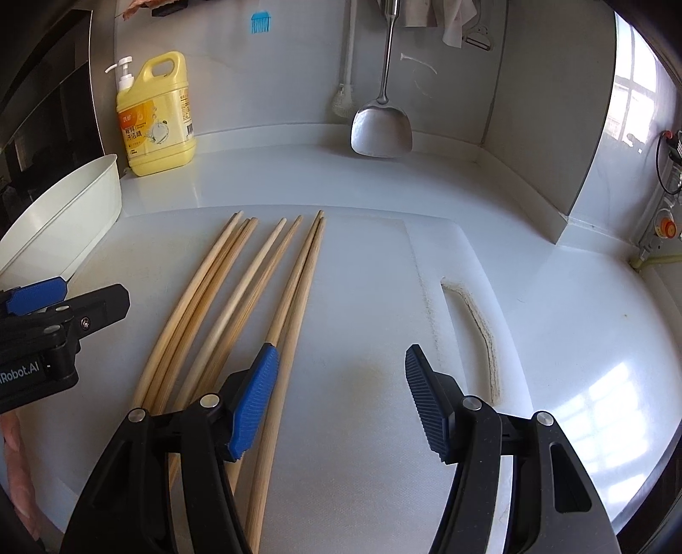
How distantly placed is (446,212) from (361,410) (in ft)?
0.781

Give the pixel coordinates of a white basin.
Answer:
(68, 217)

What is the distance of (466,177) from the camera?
0.366 meters

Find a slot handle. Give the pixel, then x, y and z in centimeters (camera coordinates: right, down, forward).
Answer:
(473, 323), at (8.7, 2.2, 15.9)

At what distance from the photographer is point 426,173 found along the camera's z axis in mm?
348

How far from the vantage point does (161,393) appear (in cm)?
10.5

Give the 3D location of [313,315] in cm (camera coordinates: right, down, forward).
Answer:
(-1.7, 1.4, 15.3)

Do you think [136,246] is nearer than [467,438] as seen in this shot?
No

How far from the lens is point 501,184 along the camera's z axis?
367 millimetres

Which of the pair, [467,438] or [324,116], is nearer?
[467,438]

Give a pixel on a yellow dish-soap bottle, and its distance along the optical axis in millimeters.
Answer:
[158, 119], 277 millimeters

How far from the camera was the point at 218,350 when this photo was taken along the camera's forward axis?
0.416 feet

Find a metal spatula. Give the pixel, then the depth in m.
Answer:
(382, 128), 0.334 m

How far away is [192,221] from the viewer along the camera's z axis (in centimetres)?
21.7

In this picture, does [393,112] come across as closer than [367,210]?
No

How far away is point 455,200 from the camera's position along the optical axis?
0.297m

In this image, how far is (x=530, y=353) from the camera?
15.3 centimetres

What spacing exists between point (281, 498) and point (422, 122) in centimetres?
53.4

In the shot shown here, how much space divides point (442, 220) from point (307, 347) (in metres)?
0.184

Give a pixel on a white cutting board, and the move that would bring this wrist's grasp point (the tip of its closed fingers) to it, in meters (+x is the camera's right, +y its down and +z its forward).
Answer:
(374, 307), offset (0.019, -0.027, 0.031)

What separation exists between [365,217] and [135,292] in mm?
205

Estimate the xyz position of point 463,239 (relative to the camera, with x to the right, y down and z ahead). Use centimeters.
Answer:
(11.2, -4.8, 22.1)
